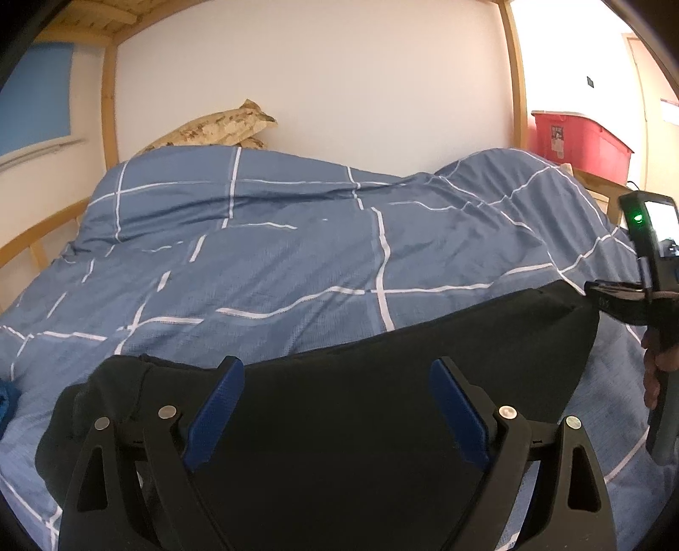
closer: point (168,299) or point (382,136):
point (168,299)
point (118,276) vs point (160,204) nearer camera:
point (118,276)
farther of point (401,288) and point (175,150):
point (175,150)
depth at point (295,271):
32cm
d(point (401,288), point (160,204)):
59cm
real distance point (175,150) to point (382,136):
71cm
